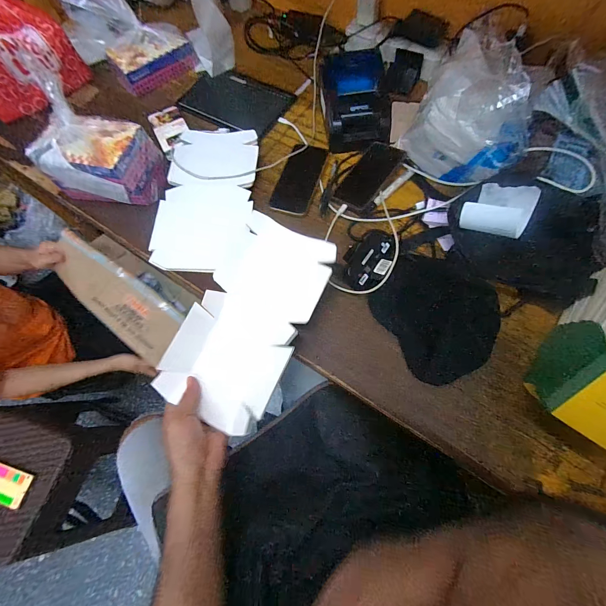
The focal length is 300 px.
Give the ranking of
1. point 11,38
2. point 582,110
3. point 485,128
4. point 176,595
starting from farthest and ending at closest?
point 11,38 → point 582,110 → point 485,128 → point 176,595

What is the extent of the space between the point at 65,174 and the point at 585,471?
945 millimetres

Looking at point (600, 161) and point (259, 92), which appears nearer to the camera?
point (600, 161)

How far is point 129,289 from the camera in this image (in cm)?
77.3

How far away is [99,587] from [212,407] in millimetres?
1227

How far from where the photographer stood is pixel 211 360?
0.46 metres

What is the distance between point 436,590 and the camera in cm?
9.9

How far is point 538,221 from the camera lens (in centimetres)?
46.9

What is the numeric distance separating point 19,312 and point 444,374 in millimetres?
1112

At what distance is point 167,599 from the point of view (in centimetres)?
32.9

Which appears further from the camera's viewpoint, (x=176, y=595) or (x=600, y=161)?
(x=600, y=161)

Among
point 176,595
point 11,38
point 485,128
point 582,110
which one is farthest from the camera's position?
point 11,38

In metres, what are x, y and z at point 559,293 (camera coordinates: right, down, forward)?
(0.414, -0.016, 0.482)

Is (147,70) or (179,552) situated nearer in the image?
(179,552)

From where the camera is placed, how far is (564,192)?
45.3 cm

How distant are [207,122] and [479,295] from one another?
26.45 inches

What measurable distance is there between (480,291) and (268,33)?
2.686 ft

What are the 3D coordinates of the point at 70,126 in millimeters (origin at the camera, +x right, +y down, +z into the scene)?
(-407, -307, 521)

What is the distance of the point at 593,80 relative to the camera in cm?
40.7

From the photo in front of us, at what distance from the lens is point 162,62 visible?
28.44 inches

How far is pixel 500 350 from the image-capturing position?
1.502 feet

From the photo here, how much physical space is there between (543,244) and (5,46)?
43.79 inches

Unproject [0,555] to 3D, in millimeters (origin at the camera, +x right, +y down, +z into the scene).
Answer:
(-666, 556, 657)
